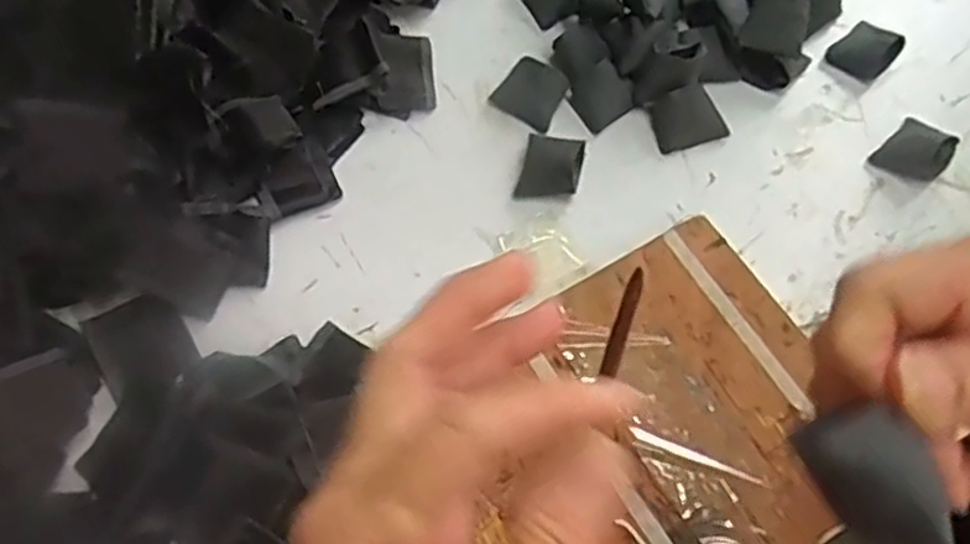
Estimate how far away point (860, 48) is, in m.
0.520
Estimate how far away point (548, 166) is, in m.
0.485
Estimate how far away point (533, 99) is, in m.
0.510
